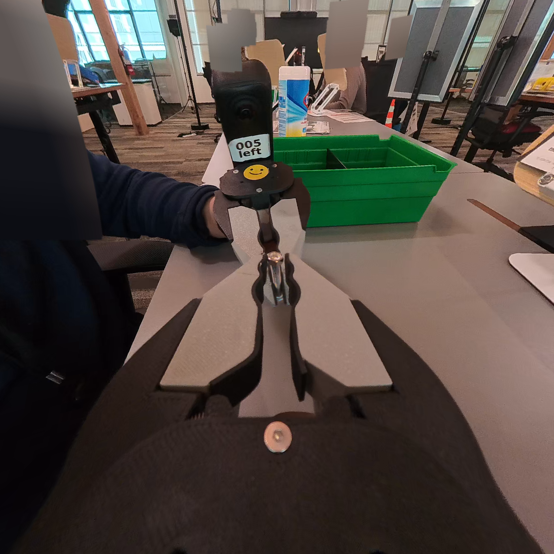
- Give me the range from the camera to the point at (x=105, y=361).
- The camera is separated from the point at (x=105, y=361) by 287 mm.
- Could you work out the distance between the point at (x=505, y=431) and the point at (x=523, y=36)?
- Going straight from the point at (x=505, y=431) to the point at (x=523, y=36) covers 1110 mm.
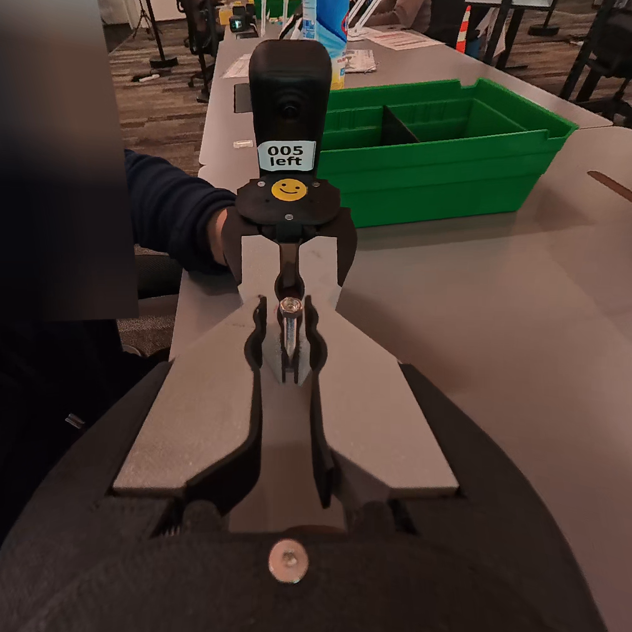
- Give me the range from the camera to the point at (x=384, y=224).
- The camera is separated from the point at (x=384, y=224) by 448 mm.
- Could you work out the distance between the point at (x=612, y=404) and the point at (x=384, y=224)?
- Going straight from the point at (x=612, y=404) to the point at (x=384, y=224) covers 289 mm.
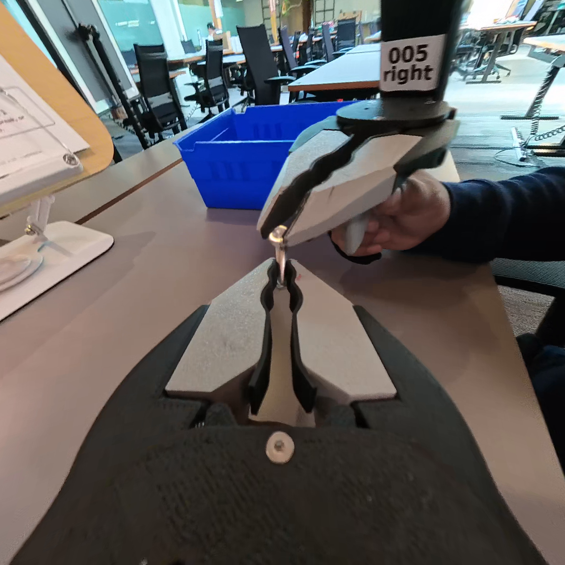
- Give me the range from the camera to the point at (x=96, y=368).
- The camera is separated from the point at (x=96, y=368) by 210 mm.
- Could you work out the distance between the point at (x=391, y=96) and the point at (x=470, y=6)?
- Going straight from the point at (x=391, y=96) to the point at (x=470, y=6) covers 6266 mm.
